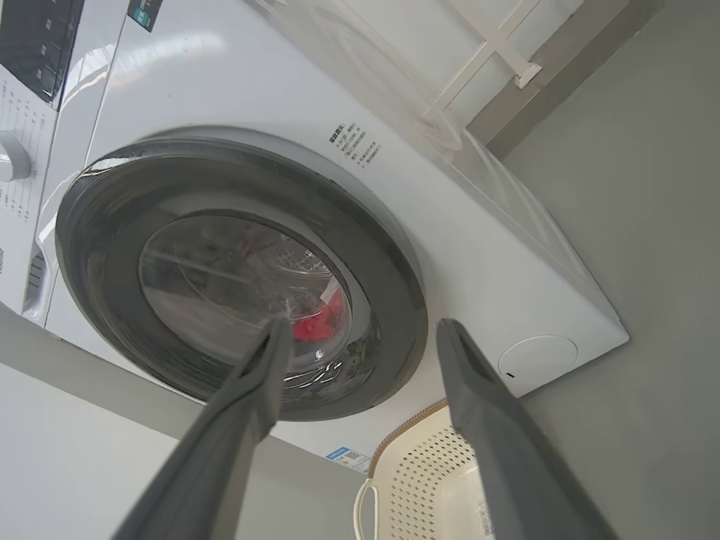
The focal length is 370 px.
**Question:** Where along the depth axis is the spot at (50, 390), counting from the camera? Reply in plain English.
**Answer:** The camera sees the spot at (50, 390) at a depth of 129.1 centimeters.

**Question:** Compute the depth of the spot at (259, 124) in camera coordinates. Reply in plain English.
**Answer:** Measured from the camera, the spot at (259, 124) is 34.5 centimeters away.

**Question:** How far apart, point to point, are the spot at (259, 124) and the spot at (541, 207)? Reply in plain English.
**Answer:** The vector from the spot at (259, 124) to the spot at (541, 207) has a length of 50.7 centimeters.

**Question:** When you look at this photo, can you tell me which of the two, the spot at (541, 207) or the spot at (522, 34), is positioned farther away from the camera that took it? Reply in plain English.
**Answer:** Between the spot at (522, 34) and the spot at (541, 207), the one that lies farther from the camera is the spot at (522, 34).

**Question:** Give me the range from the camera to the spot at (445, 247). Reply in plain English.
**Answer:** Measured from the camera, the spot at (445, 247) is 39.6 centimeters away.

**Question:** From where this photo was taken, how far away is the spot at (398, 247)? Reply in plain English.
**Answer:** The spot at (398, 247) is at a depth of 35.5 centimeters.

